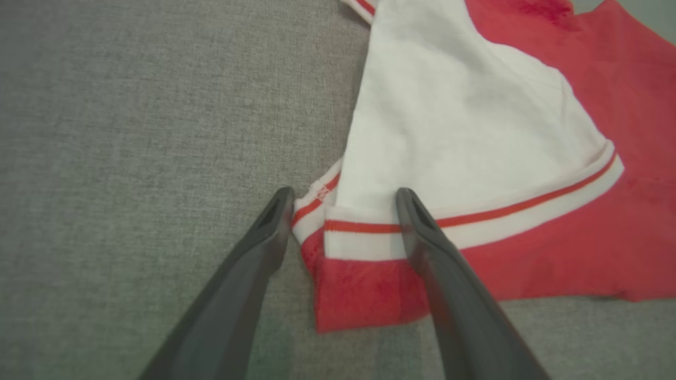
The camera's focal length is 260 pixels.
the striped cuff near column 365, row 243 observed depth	9.7 cm
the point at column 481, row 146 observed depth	12.5 cm
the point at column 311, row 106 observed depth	11.8 cm
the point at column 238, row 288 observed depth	6.5 cm
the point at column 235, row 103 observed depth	11.0 cm
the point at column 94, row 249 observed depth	8.0 cm
